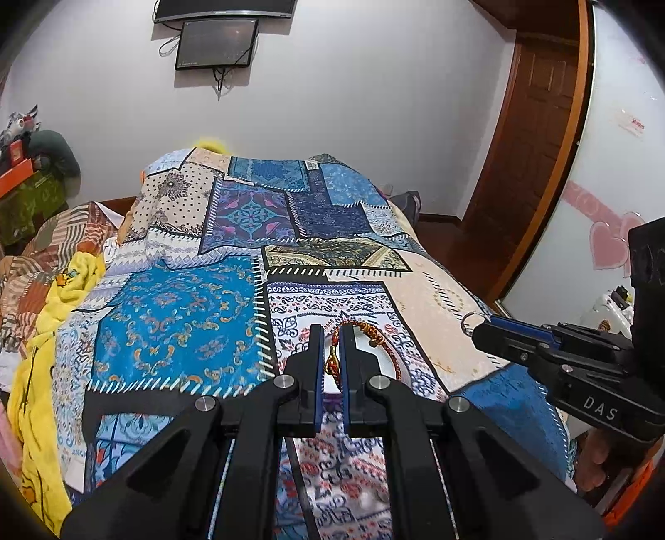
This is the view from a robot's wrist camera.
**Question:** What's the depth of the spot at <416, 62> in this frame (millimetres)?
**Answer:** 1180

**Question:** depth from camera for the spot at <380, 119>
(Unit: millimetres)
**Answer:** 1399

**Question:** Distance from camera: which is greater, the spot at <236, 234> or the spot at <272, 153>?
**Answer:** spot at <272, 153>

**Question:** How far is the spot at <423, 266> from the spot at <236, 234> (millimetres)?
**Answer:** 374

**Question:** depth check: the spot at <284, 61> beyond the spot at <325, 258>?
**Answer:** yes

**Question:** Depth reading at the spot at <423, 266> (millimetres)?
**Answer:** 449

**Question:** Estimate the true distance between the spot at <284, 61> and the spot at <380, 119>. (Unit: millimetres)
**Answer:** 695

